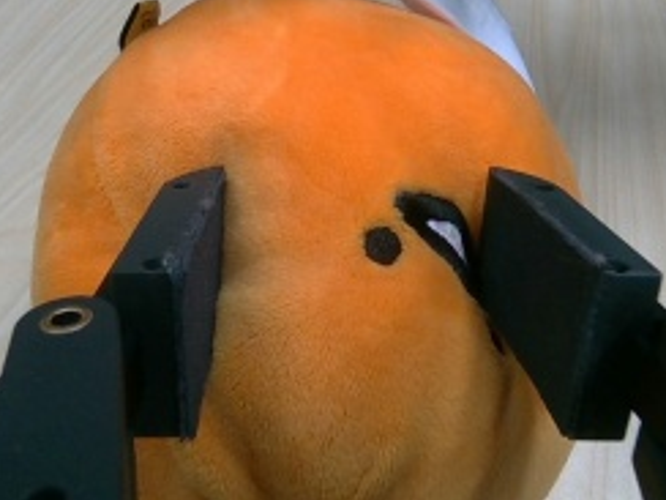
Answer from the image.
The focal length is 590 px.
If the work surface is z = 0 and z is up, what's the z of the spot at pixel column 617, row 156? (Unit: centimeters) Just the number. 0
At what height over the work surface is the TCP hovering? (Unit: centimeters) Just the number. 7
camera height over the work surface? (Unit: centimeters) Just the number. 16
